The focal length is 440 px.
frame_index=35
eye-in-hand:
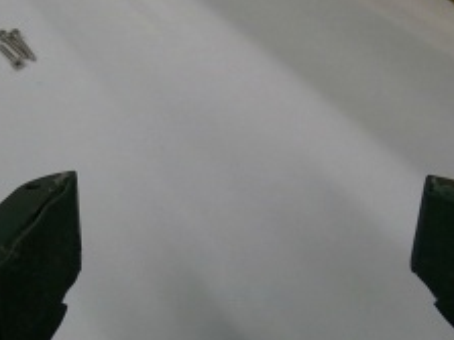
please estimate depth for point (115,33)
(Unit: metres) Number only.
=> 0.256
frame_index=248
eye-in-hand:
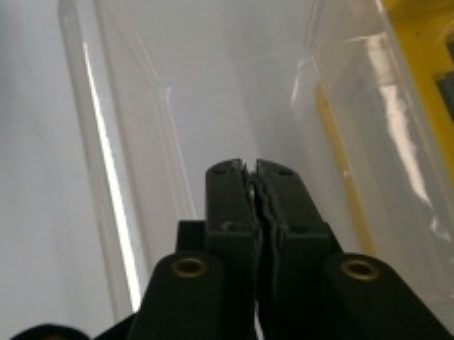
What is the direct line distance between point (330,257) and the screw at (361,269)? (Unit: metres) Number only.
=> 0.005
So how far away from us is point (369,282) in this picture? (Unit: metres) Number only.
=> 0.067
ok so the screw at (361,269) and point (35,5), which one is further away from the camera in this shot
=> point (35,5)
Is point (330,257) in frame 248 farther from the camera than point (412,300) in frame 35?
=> no
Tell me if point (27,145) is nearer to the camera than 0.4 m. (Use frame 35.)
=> yes
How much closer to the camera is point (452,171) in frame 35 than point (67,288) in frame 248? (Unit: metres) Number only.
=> 0.082
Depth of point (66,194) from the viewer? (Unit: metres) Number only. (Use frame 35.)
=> 0.085
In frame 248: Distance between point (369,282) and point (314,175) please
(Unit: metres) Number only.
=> 0.240
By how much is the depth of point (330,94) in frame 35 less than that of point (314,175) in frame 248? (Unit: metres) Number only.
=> 0.076
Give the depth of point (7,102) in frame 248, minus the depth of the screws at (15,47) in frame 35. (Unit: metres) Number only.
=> 0.063
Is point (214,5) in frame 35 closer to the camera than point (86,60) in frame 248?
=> no
